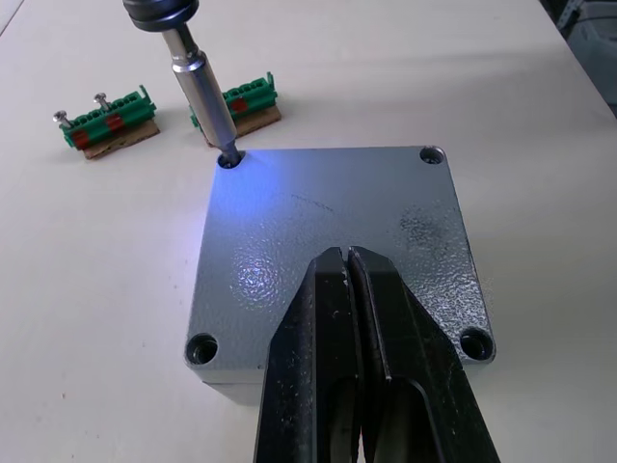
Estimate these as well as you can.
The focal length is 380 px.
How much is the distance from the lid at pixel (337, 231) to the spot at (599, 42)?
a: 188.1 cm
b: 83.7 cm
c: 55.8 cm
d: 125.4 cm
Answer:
d
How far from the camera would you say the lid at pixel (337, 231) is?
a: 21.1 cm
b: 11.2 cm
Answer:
b
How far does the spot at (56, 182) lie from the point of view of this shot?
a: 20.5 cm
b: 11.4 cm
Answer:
a
